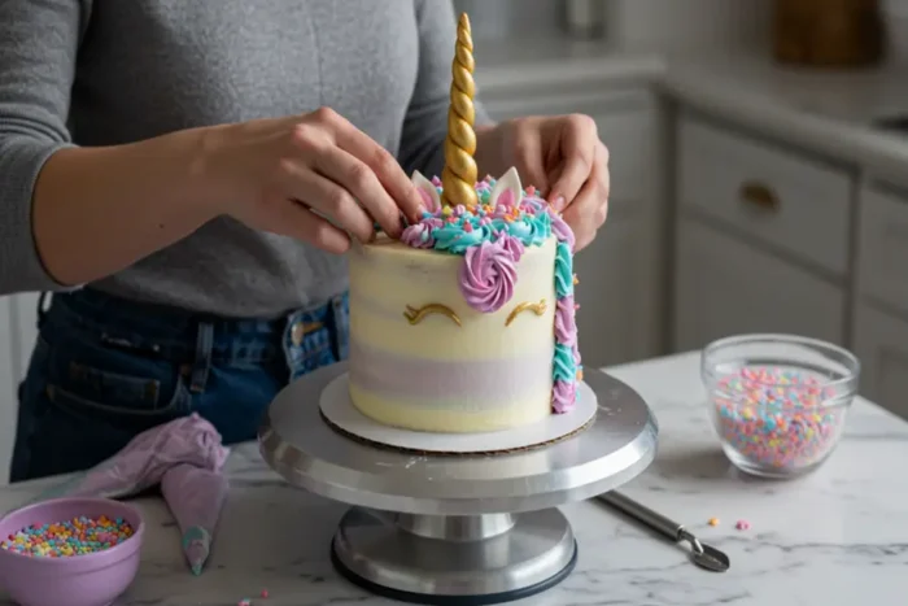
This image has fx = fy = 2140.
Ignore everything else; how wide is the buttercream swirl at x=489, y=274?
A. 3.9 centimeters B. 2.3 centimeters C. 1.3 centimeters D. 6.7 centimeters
A. 3.9 centimeters
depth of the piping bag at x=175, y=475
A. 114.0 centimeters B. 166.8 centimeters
B. 166.8 centimeters
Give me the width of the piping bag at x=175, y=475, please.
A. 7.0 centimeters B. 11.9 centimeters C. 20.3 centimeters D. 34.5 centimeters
B. 11.9 centimeters
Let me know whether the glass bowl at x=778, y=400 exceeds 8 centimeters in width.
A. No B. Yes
B. Yes
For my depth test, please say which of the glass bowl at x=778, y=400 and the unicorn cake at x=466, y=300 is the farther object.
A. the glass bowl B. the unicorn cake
A. the glass bowl
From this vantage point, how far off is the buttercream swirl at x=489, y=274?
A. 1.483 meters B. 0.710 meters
A. 1.483 meters
